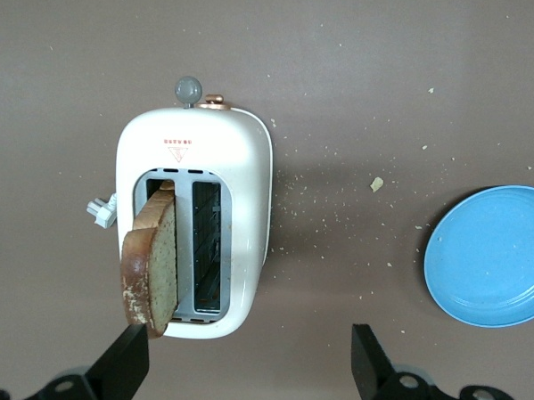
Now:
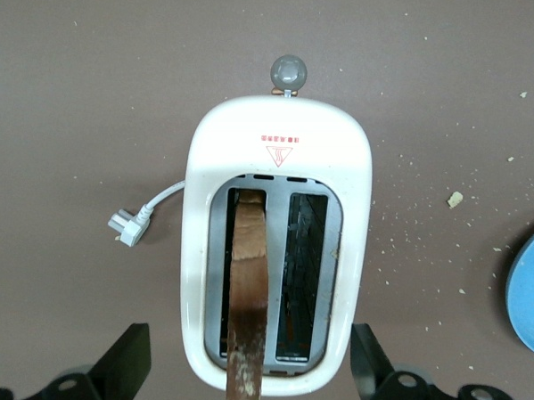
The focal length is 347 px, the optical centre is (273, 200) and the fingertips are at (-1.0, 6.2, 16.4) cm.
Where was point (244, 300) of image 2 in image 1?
[130, 256]
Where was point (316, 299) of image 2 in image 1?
[220, 264]
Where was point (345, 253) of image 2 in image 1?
[235, 227]
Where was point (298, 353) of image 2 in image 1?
[215, 307]
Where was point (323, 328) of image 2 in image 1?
[227, 286]
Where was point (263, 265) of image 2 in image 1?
[149, 233]
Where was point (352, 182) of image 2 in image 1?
[235, 172]
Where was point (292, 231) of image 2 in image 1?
[217, 212]
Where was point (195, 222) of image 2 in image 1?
[124, 205]
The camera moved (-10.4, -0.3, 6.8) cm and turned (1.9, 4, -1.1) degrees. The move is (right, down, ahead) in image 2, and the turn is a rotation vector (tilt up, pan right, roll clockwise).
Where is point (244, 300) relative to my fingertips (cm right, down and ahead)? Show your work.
Match in image 1: (130, 256)
Lens distortion: small
Corrected for the turn = (130, 256) rotated by (-1.9, -4, 1.1) degrees = (99, 267)
Disparity in x = 99 - 244 = -145 px
Pixels from centre = 99 - 273 = -174 px
Depth = (focal length · move right - pixels from centre · move ahead) / disparity = (347 · (-10.4) - (-174) · 6.8) / (-145) = (-3608.8 - (-1183.2)) / (-145) = -2425.6 / (-145) = 16.7 cm
Right of the camera = (x - centre x) · depth / focal length = (244 - 273) · 16.7 / 347 = -1.4 cm
Down from the camera = (y - centre y) · depth / focal length = (300 - 200) · 16.7 / 347 = 4.8 cm
From the fingertips = (right, down, depth) - fingertips = (-1.4, 4.8, 16.7) - (-1.0, 6.2, 16.4) = (-0.4, -1.4, 0.3) cm
Between the fingers? maybe
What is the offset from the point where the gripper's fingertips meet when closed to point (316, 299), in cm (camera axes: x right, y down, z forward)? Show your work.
Match in image 1: (220, 264)
Lens distortion: small
Corrected for the turn = (220, 264) rotated by (-1.9, -4, 1.1) degrees = (193, 276)
Disparity in x = 193 - 316 = -123 px
Pixels from centre = 193 - 273 = -80 px
Depth = (focal length · move right - pixels from centre · move ahead) / disparity = (347 · (-10.4) - (-80) · 6.8) / (-123) = (-3608.8 - (-544)) / (-123) = -3064.8 / (-123) = 24.9 cm
Right of the camera = (x - centre x) · depth / focal length = (316 - 273) · 24.9 / 347 = 3.1 cm
Down from the camera = (y - centre y) · depth / focal length = (299 - 200) · 24.9 / 347 = 7.1 cm
From the fingertips = (right, down, depth) - fingertips = (3.1, 7.1, 24.9) - (-1.0, 6.2, 16.4) = (4.1, 0.9, 8.5) cm
Between the fingers? no
